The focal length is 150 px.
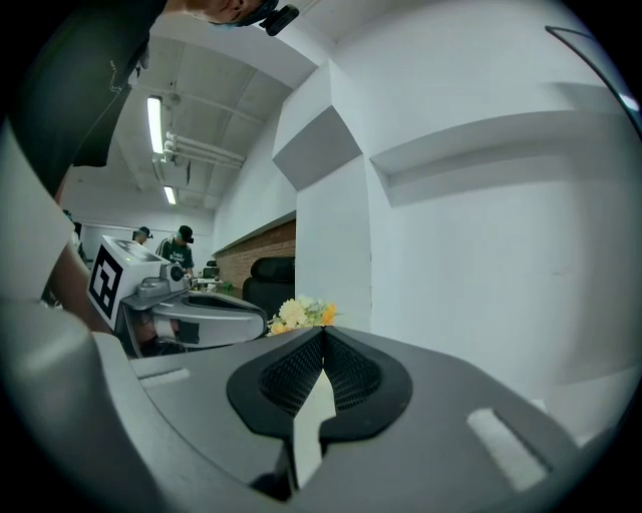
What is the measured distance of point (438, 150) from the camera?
376 mm

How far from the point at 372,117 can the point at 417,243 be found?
20.23 inches

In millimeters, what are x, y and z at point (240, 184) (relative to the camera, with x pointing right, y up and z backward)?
(-1254, 1033, -2053)

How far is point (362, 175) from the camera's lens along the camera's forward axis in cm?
46.4

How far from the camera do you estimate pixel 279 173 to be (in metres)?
1.073

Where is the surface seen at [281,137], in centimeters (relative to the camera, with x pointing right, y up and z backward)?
(-19.7, 55.8, -62.3)

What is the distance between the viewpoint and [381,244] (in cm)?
47.5

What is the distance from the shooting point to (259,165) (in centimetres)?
148.9

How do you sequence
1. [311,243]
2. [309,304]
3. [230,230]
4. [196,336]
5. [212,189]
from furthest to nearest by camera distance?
[212,189] → [230,230] → [311,243] → [309,304] → [196,336]

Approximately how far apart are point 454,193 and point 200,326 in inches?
26.29

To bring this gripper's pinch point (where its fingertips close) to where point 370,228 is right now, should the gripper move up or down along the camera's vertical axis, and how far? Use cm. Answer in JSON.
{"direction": "up", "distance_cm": 12.2}

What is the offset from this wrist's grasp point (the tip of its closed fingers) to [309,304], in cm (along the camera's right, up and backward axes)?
(-2.5, -8.3, -27.3)

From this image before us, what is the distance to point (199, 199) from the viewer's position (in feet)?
12.555

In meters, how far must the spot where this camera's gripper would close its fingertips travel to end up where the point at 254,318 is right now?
0.054

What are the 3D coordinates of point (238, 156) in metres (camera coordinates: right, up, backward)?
(-1.377, 1.570, -2.066)

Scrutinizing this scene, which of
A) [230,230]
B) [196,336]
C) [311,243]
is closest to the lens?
[196,336]

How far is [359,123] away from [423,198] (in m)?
0.381

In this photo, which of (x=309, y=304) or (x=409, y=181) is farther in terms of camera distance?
(x=409, y=181)

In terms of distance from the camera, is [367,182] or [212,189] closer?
[367,182]

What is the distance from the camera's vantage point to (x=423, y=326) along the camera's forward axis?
0.444 metres

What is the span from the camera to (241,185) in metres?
1.999

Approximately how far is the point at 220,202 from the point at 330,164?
443.4 centimetres

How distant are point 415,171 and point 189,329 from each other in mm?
716

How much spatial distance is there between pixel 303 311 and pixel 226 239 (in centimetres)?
269.5

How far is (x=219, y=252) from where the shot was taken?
3.604 m

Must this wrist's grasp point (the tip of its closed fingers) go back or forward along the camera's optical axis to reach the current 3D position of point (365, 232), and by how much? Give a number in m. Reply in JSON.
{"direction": "forward", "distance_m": 0.341}

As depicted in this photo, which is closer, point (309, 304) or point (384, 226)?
point (309, 304)
